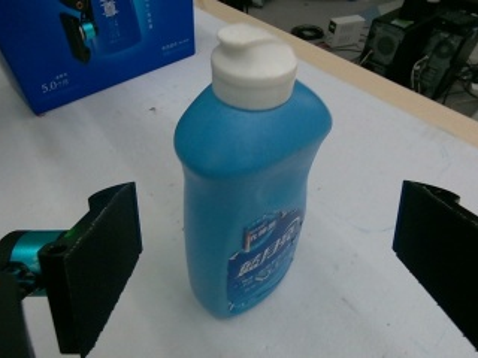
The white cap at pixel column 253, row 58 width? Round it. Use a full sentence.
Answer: The true width of the white cap at pixel column 253, row 58 is 3 cm.
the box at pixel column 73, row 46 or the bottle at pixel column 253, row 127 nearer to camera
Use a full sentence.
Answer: Between the box at pixel column 73, row 46 and the bottle at pixel column 253, row 127, the one more in the foreground is the bottle.
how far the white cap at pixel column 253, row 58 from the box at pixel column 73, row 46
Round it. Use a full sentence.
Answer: From the white cap at pixel column 253, row 58 to the box at pixel column 73, row 46 it is 25 cm.
